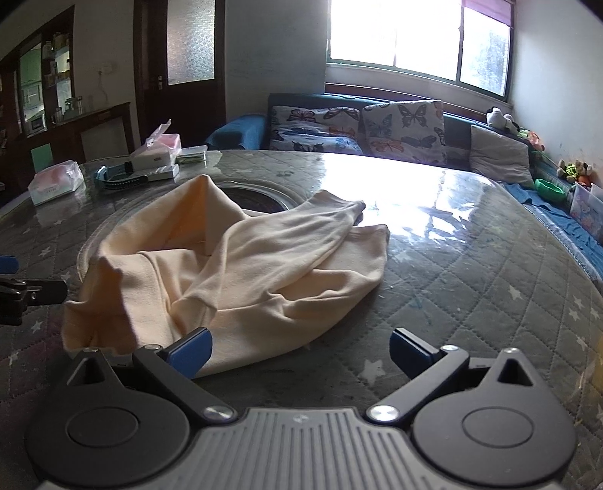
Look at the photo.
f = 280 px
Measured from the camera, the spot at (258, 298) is 8.7 inches away.
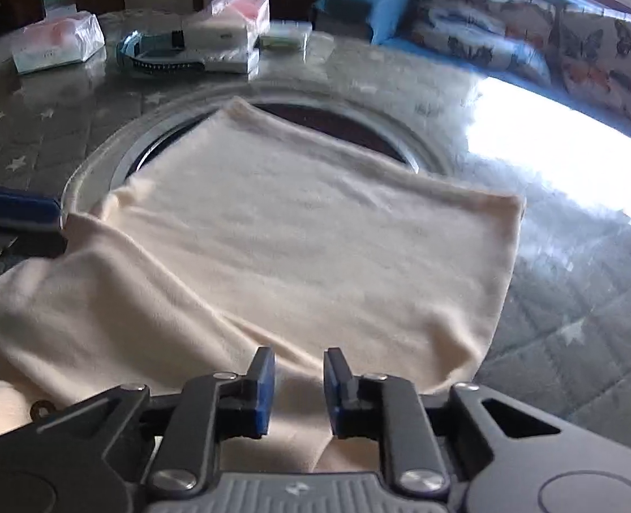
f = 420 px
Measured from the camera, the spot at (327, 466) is 6.3 inches away.
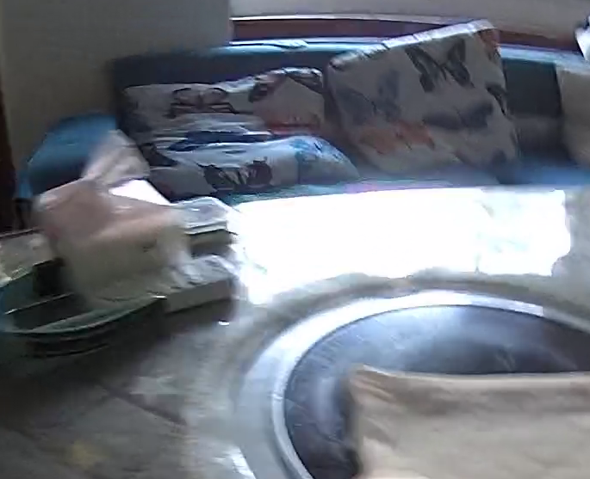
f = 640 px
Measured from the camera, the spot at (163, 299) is 16.1 inches away.
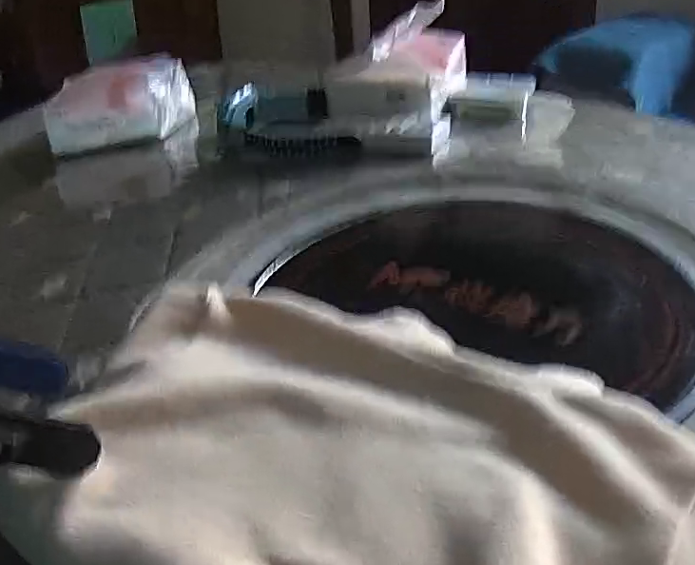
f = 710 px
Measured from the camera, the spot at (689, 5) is 75.3 inches away.
